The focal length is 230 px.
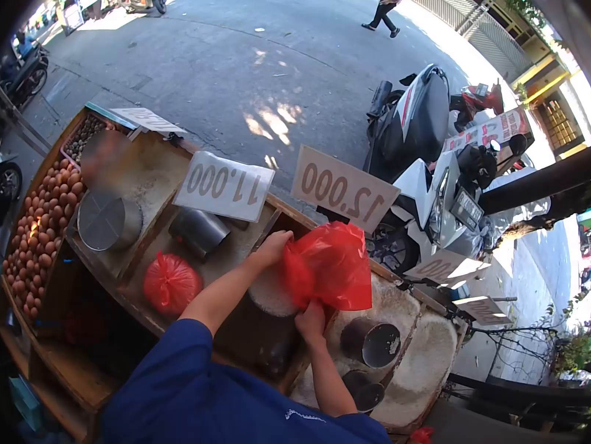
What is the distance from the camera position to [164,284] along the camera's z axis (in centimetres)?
52.1

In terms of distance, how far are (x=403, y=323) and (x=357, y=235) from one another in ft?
1.20

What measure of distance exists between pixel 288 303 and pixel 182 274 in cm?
30.3

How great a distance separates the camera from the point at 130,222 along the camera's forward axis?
2.022ft

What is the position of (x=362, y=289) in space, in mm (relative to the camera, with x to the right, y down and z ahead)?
(178, 180, 568)

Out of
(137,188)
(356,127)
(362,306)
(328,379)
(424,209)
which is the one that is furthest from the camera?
(356,127)

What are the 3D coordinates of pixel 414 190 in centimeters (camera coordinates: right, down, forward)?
(57.5, -15.9, 99.0)

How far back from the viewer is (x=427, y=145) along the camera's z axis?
118.3cm

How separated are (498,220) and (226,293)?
173.9 centimetres

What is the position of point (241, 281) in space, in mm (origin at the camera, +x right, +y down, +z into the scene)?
(-110, 120, 441)

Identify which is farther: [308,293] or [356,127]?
[356,127]

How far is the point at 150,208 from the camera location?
25.82 inches

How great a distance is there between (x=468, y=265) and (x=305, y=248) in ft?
1.47

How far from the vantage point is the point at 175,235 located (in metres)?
0.59

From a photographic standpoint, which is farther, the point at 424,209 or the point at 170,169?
the point at 424,209

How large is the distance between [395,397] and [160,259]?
35.62 inches

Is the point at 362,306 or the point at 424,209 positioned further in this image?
the point at 424,209

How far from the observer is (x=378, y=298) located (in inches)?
25.92

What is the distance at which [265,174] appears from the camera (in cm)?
51.7

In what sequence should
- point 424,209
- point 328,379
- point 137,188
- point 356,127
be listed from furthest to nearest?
point 356,127 → point 424,209 → point 137,188 → point 328,379

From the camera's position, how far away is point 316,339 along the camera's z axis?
0.52m

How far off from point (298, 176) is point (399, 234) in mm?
936

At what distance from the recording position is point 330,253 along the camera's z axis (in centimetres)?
56.9
